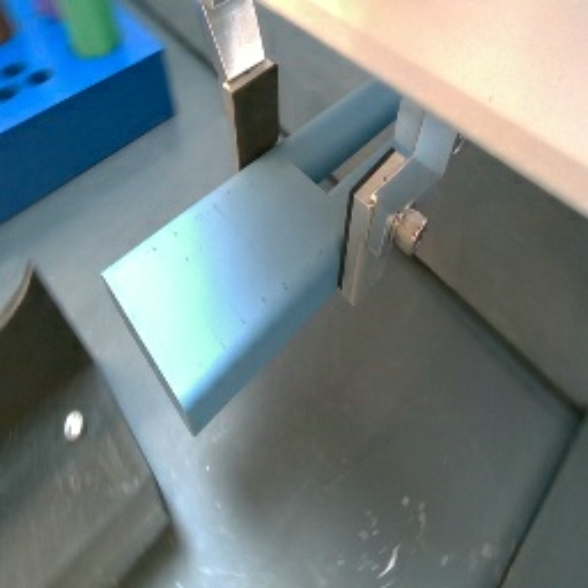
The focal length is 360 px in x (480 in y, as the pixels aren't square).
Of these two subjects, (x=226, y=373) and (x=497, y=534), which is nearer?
(x=226, y=373)

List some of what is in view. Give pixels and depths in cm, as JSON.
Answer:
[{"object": "board", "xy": [70, 127], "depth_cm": 28.8}]

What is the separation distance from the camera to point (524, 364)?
23.1cm

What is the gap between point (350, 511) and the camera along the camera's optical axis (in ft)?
0.633

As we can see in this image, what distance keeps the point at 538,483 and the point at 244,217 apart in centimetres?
19.9

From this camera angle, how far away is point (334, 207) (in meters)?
0.133

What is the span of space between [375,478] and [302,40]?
0.904ft

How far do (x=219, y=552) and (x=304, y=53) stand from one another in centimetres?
29.5

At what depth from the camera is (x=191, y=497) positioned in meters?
0.195

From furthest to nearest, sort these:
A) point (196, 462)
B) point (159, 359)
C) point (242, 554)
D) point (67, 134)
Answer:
point (67, 134) → point (196, 462) → point (242, 554) → point (159, 359)

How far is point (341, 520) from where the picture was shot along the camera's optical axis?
191 millimetres

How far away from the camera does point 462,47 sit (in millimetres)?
62

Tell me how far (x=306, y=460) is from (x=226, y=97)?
14.9 centimetres

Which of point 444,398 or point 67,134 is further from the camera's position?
point 67,134

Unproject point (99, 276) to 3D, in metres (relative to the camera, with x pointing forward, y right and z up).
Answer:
(0.262, -0.138, 0.009)

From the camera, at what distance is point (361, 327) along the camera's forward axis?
9.64 inches

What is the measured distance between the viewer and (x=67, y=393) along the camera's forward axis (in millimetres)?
213

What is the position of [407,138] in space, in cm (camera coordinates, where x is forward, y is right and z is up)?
(11.1, 3.7, 3.6)
